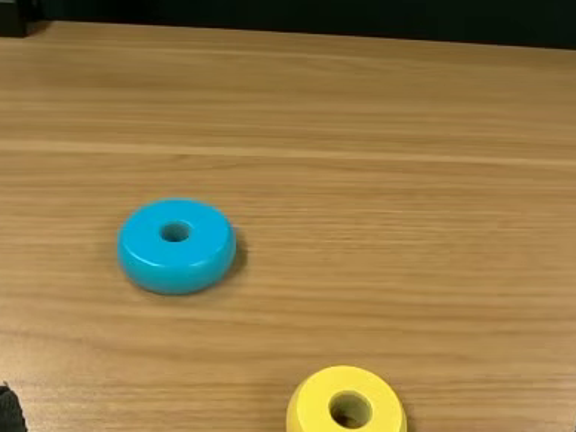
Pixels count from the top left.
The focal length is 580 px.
[request] Can you tell how far the spot at pixel (83, 33) is from the camera (inches)?
[reply] 21.9 inches
[request] How far from the camera would you say the spot at pixel (89, 9) is (inches)?
[reply] 27.4 inches
[request] Guess how far the spot at pixel (235, 95) is from the lens. Use inches.
[reply] 18.9 inches
[request] Say which is more distant from the camera: the spot at pixel (23, 27) or the spot at pixel (450, 18).
[reply] The spot at pixel (450, 18)
